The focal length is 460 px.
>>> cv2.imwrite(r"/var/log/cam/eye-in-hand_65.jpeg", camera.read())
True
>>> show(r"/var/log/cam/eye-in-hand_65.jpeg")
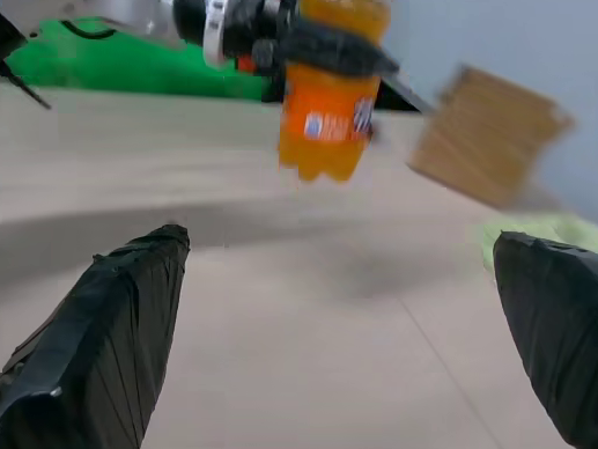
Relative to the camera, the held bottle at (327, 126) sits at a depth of 281mm.
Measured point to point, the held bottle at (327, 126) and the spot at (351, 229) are 194mm apart.
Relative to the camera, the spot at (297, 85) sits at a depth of 270mm.
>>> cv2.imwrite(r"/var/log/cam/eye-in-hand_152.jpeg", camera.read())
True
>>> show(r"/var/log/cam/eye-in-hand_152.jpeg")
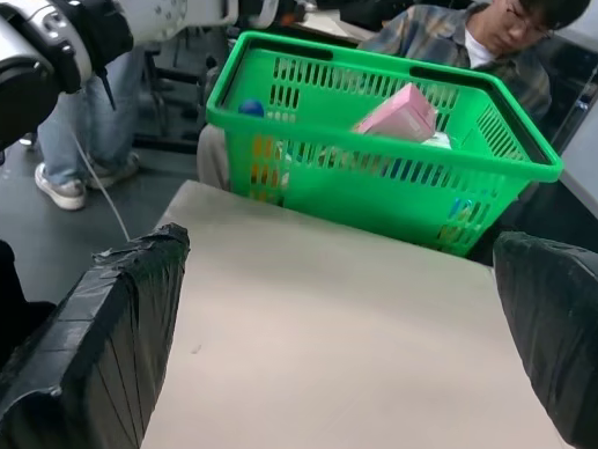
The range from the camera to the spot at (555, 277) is 80mm.
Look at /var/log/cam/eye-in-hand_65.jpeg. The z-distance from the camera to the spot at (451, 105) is 562mm.
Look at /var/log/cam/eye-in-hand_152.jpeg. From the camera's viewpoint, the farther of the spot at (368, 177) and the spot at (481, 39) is the spot at (481, 39).
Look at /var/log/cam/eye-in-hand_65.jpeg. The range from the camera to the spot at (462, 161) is 588mm.
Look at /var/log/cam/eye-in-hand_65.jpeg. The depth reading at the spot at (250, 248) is 398mm.
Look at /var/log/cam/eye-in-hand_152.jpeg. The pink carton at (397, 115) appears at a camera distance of 535mm.
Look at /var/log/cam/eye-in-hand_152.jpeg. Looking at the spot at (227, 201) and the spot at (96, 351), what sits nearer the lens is the spot at (96, 351).
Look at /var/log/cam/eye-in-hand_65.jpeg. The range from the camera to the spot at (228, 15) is 264mm.
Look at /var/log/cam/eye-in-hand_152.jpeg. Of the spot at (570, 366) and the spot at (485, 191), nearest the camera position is the spot at (570, 366).
